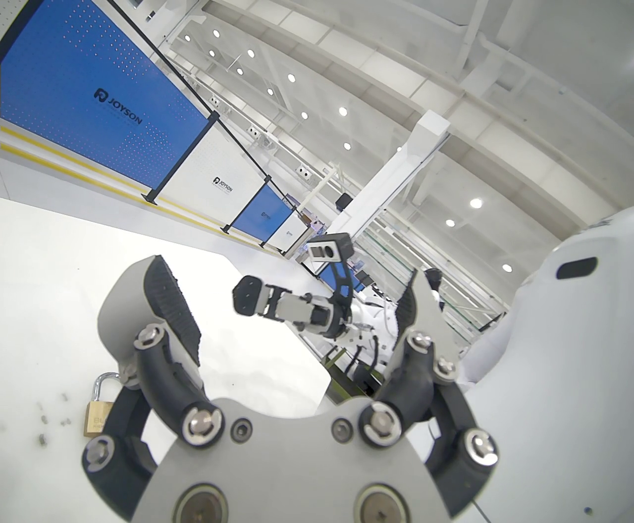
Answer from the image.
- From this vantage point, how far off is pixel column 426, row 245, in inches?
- About 249.8 inches.
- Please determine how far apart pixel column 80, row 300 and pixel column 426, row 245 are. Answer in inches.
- Around 280.2 inches, point to point.
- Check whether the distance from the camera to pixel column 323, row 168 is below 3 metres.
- No
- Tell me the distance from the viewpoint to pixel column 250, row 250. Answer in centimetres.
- Roughly 394.5 centimetres.
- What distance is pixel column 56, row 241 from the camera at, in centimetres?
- 36.2 centimetres from the camera.
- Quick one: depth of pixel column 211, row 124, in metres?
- Depth: 2.366 metres.
